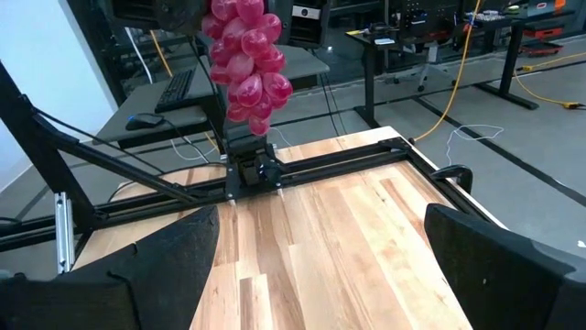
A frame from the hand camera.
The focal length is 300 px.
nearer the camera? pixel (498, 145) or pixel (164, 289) pixel (164, 289)
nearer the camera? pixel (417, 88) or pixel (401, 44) pixel (401, 44)
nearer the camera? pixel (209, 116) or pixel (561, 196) pixel (209, 116)
